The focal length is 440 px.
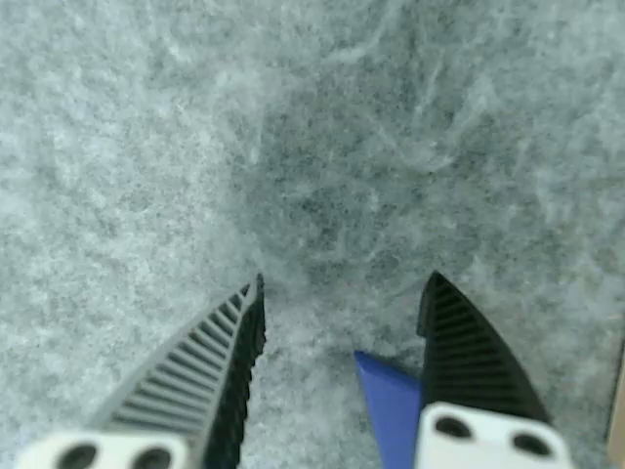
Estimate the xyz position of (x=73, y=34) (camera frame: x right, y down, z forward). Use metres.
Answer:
(-0.060, -0.051, 0.112)

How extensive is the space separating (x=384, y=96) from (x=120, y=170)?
7.4cm

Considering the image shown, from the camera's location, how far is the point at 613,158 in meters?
0.12

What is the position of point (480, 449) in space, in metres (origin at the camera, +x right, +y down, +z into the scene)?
(0.027, 0.034, 0.071)

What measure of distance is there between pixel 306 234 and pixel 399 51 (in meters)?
0.05

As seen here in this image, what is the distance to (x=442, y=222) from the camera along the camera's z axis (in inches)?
4.95

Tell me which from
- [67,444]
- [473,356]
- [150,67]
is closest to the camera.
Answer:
[67,444]

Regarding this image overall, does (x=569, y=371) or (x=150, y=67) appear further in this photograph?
(x=569, y=371)

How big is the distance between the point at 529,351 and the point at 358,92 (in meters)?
0.09

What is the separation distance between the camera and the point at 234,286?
129 millimetres

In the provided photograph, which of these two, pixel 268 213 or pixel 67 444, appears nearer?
pixel 67 444

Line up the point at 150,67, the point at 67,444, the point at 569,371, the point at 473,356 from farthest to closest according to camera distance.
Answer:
1. the point at 569,371
2. the point at 150,67
3. the point at 473,356
4. the point at 67,444

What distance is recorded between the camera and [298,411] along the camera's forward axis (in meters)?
0.14

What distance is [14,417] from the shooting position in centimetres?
13.9

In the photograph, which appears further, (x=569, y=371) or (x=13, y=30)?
(x=569, y=371)

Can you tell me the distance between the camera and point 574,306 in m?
0.13

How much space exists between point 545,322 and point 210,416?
0.11 meters

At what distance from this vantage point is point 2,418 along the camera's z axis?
0.14m

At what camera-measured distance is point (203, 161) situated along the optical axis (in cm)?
12.0

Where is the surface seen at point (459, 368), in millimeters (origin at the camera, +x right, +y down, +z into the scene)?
(30, 27, 89)

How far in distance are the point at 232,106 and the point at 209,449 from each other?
8.2cm

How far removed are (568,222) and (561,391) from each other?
56mm

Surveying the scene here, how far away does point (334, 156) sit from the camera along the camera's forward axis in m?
0.12
